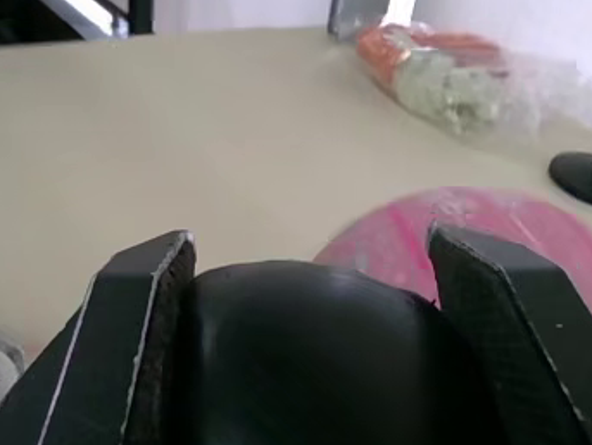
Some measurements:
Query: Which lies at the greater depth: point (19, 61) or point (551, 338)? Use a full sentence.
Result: Seen from the camera, of point (19, 61) and point (551, 338) the further one is point (19, 61).
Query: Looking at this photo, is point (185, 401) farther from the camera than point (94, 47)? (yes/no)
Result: No.
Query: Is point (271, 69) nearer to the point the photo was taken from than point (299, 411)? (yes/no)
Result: No.
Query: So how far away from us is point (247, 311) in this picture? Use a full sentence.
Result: The distance between the lens and point (247, 311) is 7.7cm.
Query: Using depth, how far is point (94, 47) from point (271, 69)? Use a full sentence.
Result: The distance from point (94, 47) to point (271, 69) is 23.5cm.
